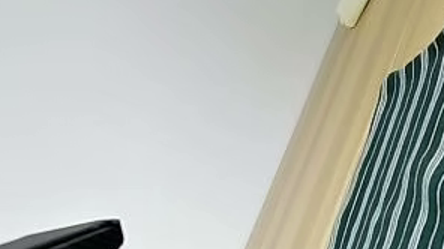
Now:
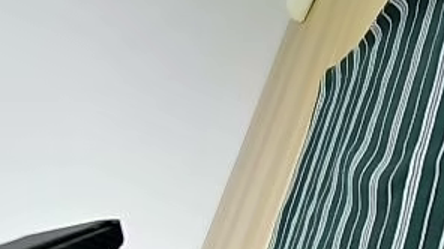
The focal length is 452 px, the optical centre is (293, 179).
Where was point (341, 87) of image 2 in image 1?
[406, 92]
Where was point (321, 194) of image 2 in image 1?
[388, 201]
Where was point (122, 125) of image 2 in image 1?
[171, 126]
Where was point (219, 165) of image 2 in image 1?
[264, 169]
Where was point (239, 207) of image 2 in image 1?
[286, 212]
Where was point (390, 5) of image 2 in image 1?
out of view
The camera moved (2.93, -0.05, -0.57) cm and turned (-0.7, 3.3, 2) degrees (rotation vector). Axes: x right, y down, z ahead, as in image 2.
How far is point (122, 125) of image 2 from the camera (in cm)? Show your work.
In image 1: (171, 126)
Lens distortion: small
Without the rotation = (171, 126) rotated by (0.7, -3.3, -2) degrees = (140, 124)
Parallax in x = 140 − 122 = 18 px
Pixels from centre = 140 − 293 = -153 px
Depth = (focal length × move right − pixels from centre × move ahead) ÷ parallax = (452 × 2.93 − (-153) × (-0.57)) ÷ 18 = (1324.36 − 87.21) ÷ 18 = 1237.15 ÷ 18 = 68.7 cm
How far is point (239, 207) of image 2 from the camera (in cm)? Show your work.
In image 1: (286, 212)
Lens distortion: small
Without the rotation = (286, 212) rotated by (0.7, -3.3, -2) degrees = (261, 207)
Parallax in x = 261 − 239 = 22 px
Pixels from centre = 261 − 293 = -32 px
Depth = (focal length × move right − pixels from centre × move ahead) ÷ parallax = (452 × 2.93 − (-32) × (-0.57)) ÷ 22 = (1324.36 − 18.24) ÷ 22 = 1306.12 ÷ 22 = 59.4 cm
